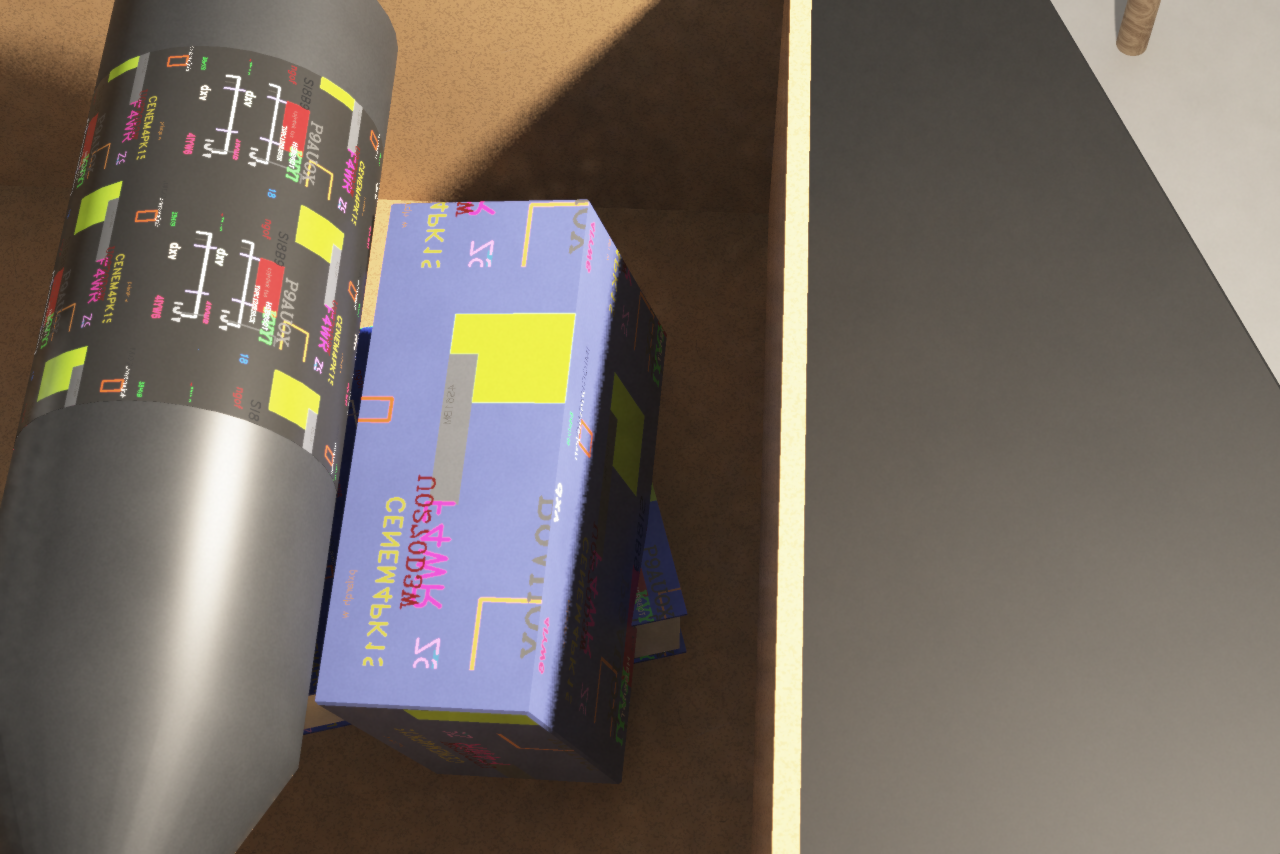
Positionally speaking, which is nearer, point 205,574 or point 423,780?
point 205,574

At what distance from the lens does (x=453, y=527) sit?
1.811ft

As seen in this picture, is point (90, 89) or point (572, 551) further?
point (90, 89)

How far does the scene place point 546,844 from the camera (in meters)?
0.621

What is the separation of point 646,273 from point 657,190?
31 millimetres

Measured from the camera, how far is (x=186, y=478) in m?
0.512

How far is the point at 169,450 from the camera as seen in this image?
1.686 feet

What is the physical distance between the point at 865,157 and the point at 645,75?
0.380 feet

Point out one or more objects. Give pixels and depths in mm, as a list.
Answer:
- box [498, 495]: 552 mm

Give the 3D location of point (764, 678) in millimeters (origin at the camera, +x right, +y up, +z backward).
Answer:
(34, -69, -558)

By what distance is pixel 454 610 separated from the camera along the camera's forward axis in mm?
543

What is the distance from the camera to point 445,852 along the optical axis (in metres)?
0.620

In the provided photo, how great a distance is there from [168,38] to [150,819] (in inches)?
8.87

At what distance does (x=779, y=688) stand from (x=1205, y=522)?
10.52 inches

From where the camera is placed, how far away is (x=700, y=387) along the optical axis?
2.316ft

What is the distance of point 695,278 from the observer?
2.395ft

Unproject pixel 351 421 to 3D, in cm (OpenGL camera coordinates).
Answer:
(-9.5, 0.2, -66.6)

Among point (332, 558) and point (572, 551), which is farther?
point (332, 558)
